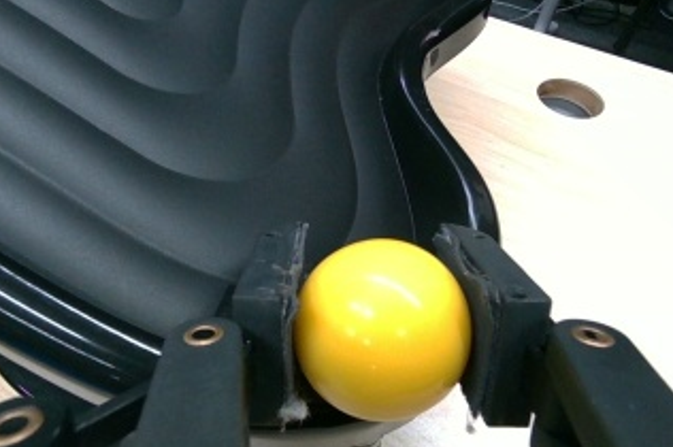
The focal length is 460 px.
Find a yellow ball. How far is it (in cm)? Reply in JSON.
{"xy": [382, 328], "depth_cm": 7.7}
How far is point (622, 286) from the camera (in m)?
0.251
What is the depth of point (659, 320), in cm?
23.8
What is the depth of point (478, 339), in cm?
8.1
